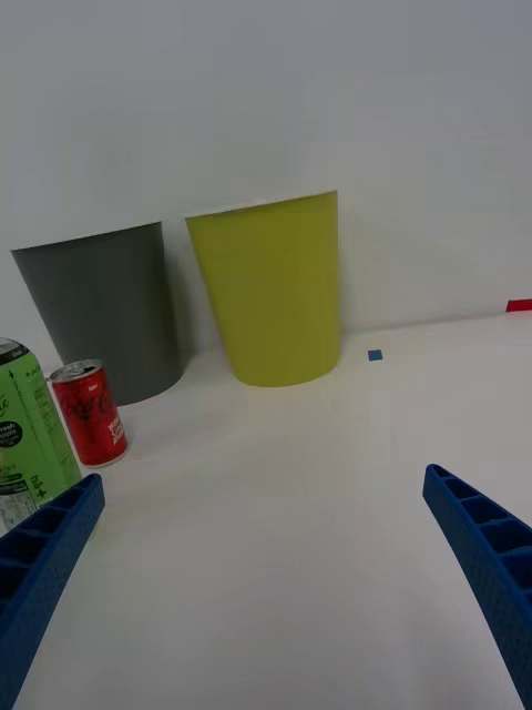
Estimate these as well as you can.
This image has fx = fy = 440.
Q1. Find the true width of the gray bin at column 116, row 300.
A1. Looks like 163 millimetres.

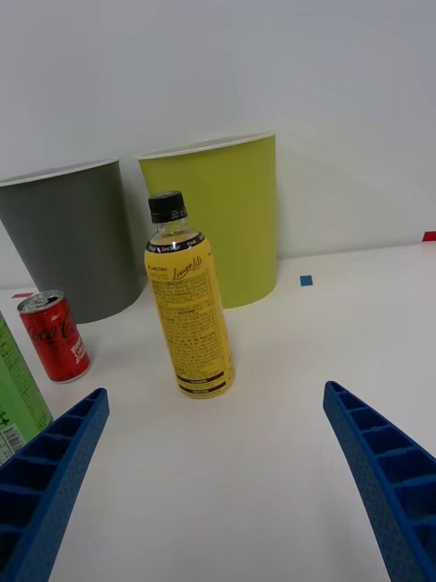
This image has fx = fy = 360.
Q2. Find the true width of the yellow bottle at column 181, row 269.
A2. Looks like 60 millimetres.

